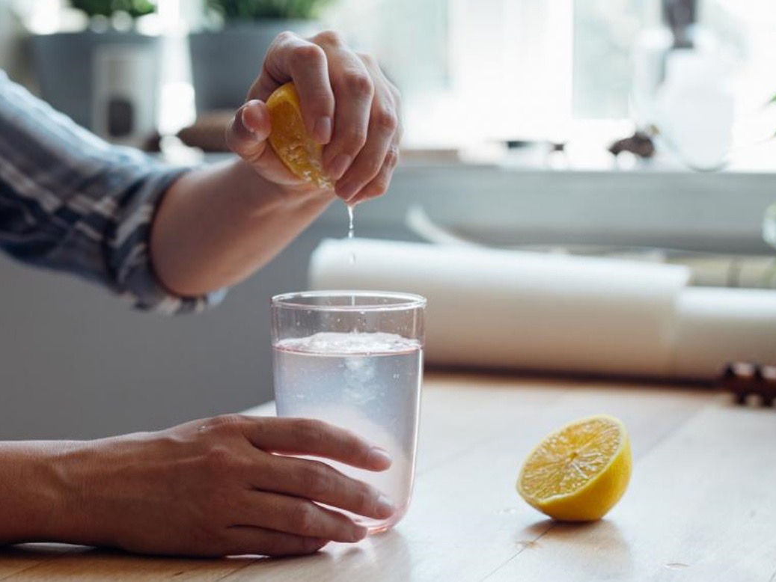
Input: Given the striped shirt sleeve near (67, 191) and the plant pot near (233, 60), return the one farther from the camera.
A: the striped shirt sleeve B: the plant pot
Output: B
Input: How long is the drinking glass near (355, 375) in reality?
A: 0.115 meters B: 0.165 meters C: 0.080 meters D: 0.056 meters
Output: A
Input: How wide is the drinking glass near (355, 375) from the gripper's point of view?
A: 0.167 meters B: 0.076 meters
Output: B
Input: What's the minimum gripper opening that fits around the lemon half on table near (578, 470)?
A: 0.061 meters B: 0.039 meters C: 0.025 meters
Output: A
